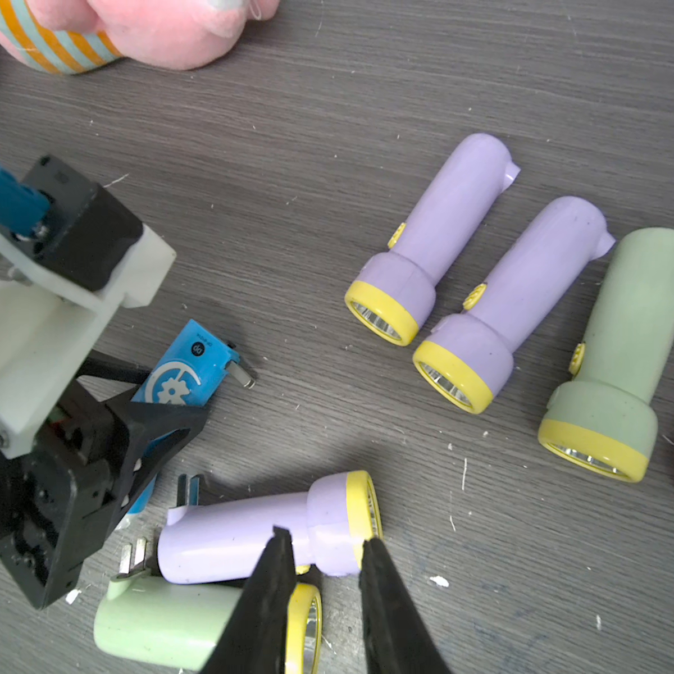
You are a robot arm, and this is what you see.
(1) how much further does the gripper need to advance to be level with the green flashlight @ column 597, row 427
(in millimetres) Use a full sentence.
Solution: Counting only the direction the gripper points, the green flashlight @ column 597, row 427 is ahead of the jaw tips by 77 mm.
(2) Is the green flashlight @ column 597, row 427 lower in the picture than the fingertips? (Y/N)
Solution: N.
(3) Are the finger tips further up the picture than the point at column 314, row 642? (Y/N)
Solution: Y.
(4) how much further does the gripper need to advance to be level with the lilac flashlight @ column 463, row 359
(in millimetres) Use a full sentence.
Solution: Counting only the direction the gripper points, the lilac flashlight @ column 463, row 359 is ahead of the jaw tips by 103 mm.
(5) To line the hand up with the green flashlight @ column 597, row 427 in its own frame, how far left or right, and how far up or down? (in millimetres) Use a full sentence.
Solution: Aligning the claw with the green flashlight @ column 597, row 427 in the tool frame takes 121 mm right and 23 mm down.
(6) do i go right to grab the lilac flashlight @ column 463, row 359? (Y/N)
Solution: Y
